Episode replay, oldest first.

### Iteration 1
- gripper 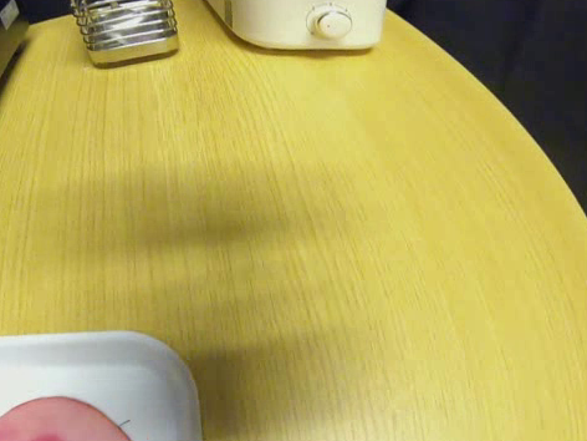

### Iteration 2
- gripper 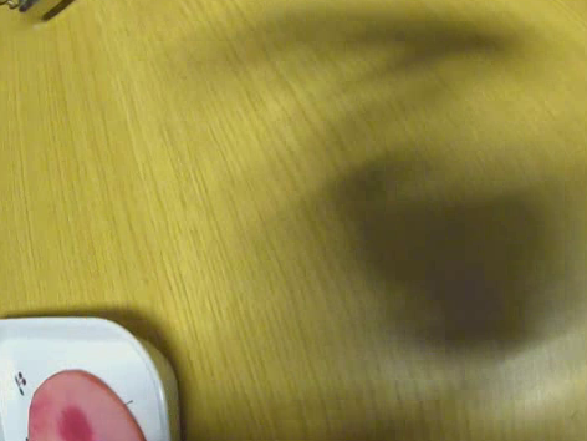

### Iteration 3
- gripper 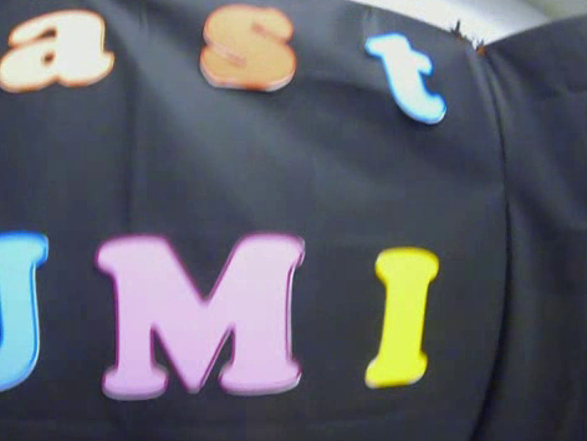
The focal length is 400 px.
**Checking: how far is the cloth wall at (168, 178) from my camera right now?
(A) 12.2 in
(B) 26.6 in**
B

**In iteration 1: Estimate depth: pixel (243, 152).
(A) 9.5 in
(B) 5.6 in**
A

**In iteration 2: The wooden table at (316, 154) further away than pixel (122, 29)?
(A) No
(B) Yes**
A

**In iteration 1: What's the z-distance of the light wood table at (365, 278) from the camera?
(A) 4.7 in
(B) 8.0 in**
B

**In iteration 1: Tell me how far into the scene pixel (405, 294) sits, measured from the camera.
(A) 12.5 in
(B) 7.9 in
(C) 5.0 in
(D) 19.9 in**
B

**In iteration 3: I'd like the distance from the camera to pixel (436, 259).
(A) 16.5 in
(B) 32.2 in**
B

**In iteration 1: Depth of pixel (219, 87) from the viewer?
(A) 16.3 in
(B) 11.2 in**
B

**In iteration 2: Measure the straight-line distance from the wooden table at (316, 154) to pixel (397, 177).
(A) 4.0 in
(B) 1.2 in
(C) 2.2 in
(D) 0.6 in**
B

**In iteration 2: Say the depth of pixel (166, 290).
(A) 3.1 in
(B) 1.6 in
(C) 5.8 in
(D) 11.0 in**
C

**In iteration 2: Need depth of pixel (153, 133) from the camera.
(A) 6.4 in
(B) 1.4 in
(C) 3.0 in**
A

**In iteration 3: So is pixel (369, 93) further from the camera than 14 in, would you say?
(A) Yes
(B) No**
A

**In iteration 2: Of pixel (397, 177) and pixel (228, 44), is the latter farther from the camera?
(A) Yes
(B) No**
A

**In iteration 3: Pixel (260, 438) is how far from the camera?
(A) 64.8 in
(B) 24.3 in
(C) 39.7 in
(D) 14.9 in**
B

